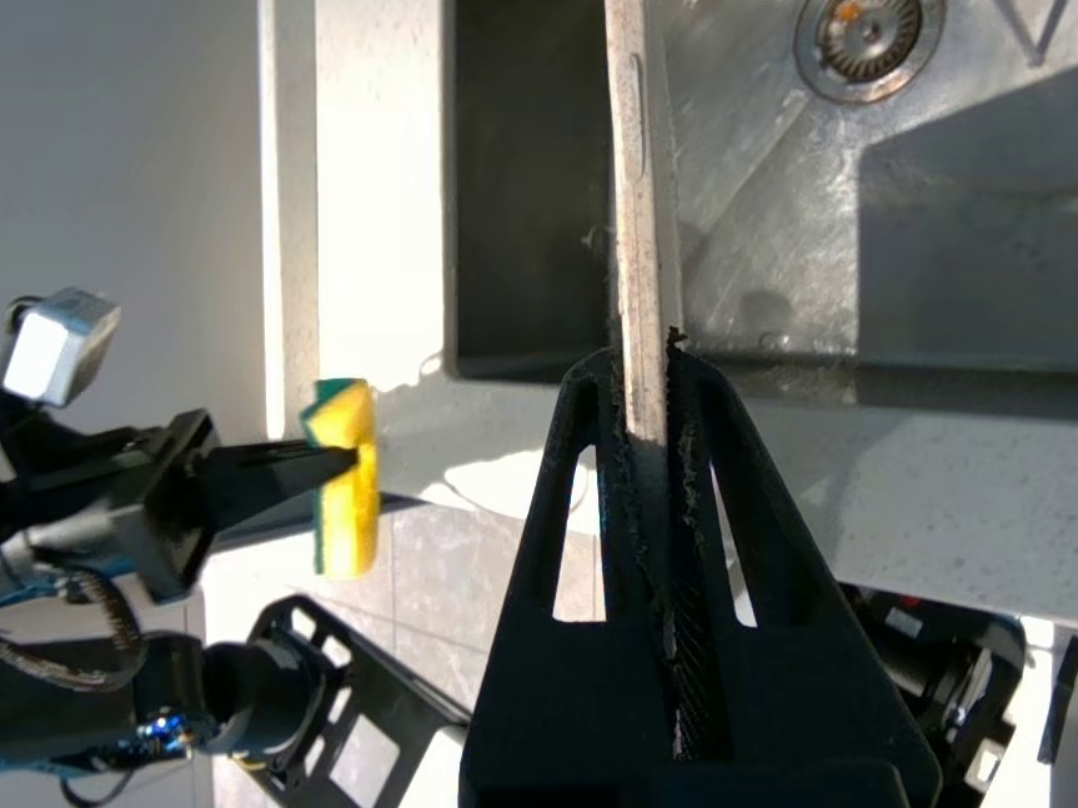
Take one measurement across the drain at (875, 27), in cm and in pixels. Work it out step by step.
Physical size ≈ 11.1 cm
Endpoints: (797, 27), (941, 27)
Size in pixels = 941 - 797 = 144 px
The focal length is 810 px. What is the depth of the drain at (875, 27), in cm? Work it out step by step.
Depth = focal length · physical size / size in pixels = 810 · 11.1 / 144 = 62.4 cm
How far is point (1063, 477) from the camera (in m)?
0.388
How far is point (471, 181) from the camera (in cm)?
65.3
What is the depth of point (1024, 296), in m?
0.570
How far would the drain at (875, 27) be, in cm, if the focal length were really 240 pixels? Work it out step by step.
Depth = focal length · physical size / size in pixels = 240 · 11.1 / 144 = 18.5 cm
